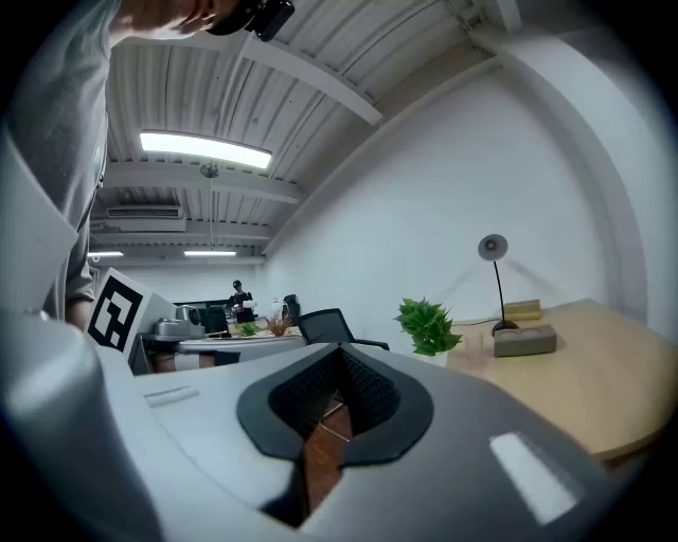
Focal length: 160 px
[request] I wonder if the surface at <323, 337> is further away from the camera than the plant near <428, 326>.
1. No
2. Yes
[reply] 2
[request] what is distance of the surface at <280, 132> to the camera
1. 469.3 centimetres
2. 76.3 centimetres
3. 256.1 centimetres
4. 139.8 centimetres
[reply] 4
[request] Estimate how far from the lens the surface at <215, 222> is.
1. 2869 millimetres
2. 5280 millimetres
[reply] 1
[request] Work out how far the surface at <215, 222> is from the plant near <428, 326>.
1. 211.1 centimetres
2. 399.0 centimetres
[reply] 2
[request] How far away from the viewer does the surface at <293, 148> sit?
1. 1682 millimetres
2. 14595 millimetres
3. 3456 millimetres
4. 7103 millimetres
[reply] 1
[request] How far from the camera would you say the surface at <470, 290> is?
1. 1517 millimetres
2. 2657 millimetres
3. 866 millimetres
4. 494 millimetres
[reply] 3
